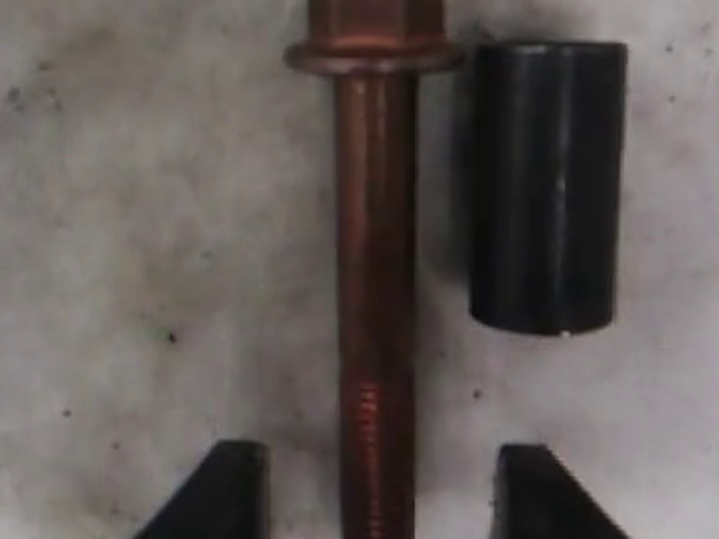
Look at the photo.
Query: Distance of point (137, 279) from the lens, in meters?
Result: about 0.120 meters
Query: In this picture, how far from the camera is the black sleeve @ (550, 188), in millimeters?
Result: about 112 millimeters
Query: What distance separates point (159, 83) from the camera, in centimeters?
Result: about 11.4 centimeters
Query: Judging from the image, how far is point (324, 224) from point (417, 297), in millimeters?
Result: about 16 millimeters
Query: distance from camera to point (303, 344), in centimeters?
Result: about 12.6 centimeters
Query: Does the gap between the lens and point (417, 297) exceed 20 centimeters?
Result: no
